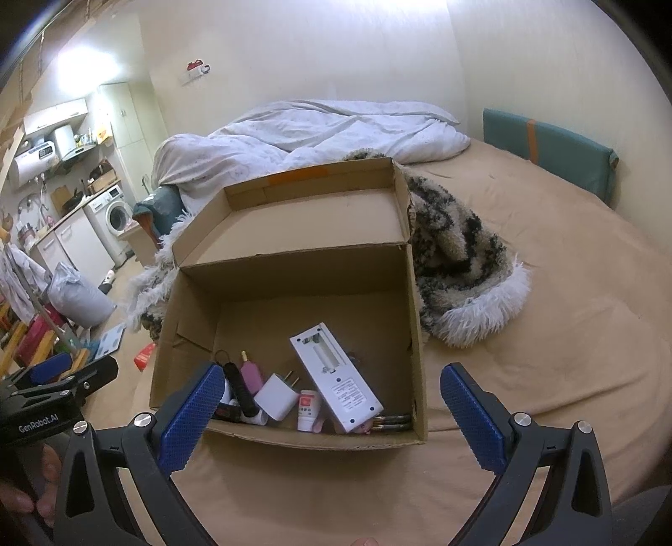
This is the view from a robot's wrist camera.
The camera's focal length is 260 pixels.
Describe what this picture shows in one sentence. A gripper with blue-padded jaws is held in front of an open cardboard box of small items on a bed, with a kitchen area and a washing machine in the background.
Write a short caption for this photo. Open box of small items on a bed
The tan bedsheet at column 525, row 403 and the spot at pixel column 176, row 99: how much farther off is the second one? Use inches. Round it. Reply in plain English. The spot at pixel column 176, row 99 is more remote from the camera than the tan bedsheet at column 525, row 403 by 38 inches.
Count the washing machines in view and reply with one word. One
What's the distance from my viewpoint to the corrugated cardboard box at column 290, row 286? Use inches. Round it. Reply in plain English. In camera coordinates, the corrugated cardboard box at column 290, row 286 has a depth of 13 inches.
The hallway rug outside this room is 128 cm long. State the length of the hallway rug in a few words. 128 cm
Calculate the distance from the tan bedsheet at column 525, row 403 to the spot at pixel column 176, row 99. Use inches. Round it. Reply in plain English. A straight line from the tan bedsheet at column 525, row 403 to the spot at pixel column 176, row 99 would be 86 inches long.
